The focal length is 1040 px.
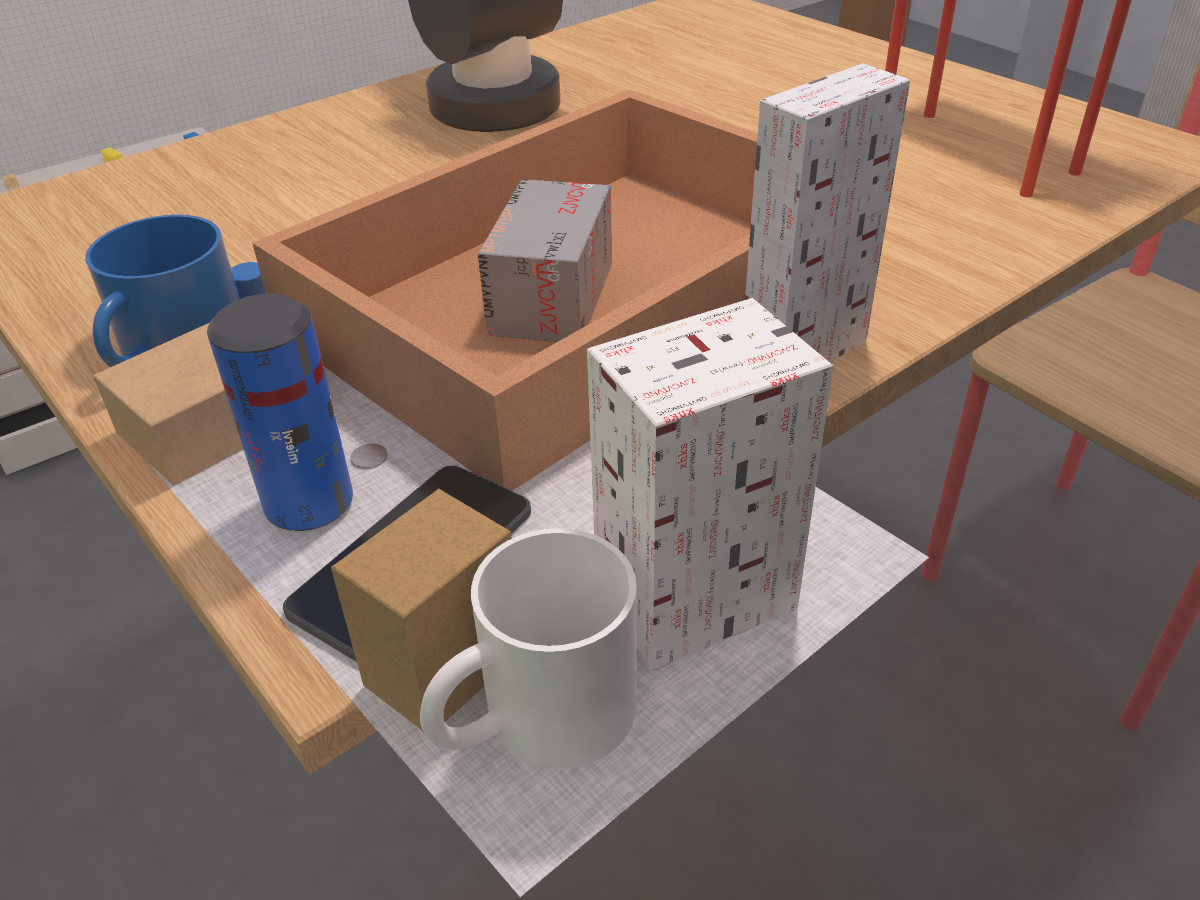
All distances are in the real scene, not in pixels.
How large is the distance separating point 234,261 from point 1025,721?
1.305 metres

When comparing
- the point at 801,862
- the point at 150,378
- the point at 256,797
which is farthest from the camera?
the point at 256,797

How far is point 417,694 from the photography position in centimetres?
47.9

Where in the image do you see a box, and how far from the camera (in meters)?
(824,203), 0.630 meters

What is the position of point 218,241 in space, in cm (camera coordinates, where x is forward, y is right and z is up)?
(72.2, -26.5, 14.5)

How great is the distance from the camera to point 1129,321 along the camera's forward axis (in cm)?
155.7

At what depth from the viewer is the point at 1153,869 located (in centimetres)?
138.0

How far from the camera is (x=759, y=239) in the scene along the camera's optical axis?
2.148 feet

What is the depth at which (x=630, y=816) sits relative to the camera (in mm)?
1457

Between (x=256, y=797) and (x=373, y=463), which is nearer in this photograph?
(x=373, y=463)

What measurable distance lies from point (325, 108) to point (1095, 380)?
1.074m

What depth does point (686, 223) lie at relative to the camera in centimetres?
88.2

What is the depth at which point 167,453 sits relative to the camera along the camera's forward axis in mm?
628

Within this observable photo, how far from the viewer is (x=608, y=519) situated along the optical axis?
1.683ft

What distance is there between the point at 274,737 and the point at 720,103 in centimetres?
112.1

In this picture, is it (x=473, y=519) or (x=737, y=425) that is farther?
(x=473, y=519)

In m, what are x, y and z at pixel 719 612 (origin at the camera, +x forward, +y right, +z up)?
(0.522, 0.060, -0.082)

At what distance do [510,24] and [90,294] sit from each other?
1.524ft
